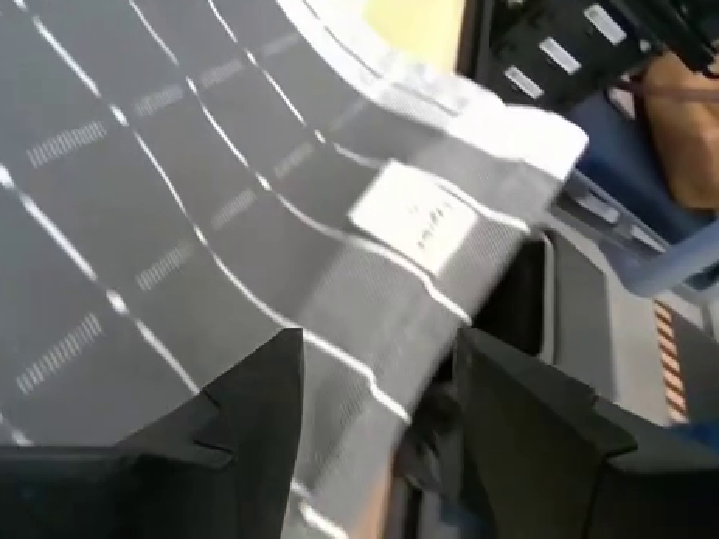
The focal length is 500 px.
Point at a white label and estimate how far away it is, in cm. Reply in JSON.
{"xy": [413, 215], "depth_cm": 15.5}
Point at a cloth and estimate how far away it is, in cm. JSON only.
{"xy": [109, 143], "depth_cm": 13.5}
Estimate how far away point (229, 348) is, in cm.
13.2
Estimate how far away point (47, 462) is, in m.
0.04
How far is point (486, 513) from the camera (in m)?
0.13
